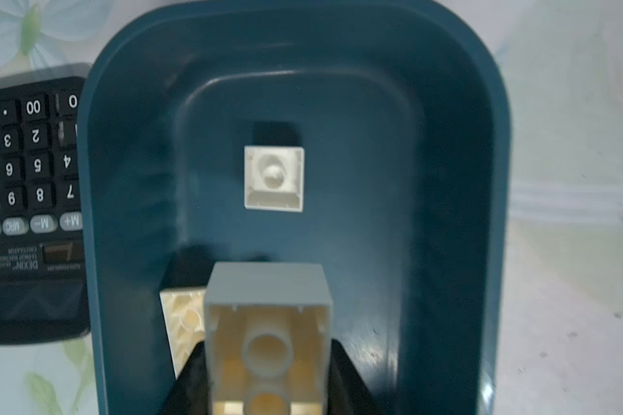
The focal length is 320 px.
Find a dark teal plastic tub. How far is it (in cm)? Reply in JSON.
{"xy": [356, 74], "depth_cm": 17.3}
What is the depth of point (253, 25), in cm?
13.6
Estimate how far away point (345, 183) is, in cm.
18.0
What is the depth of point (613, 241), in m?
0.161
